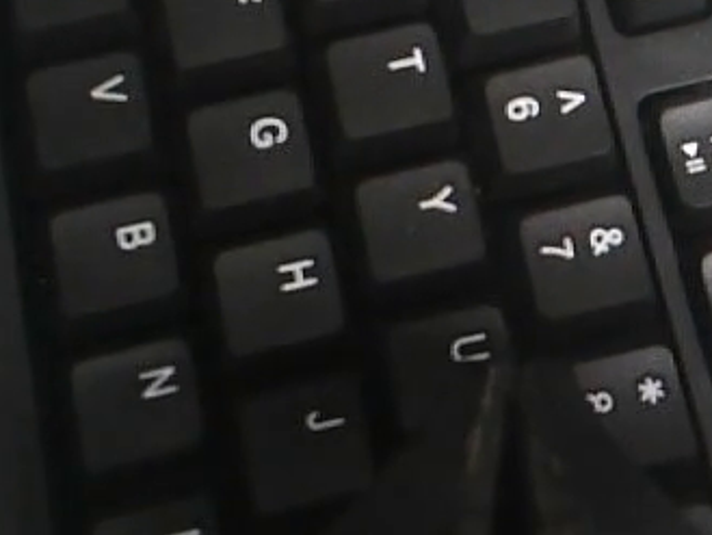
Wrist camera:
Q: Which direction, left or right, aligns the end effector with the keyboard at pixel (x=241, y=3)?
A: Left.
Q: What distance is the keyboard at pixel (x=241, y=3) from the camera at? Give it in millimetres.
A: About 140 mm.
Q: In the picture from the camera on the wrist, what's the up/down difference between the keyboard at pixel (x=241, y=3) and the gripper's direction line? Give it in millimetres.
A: Up 49 mm.
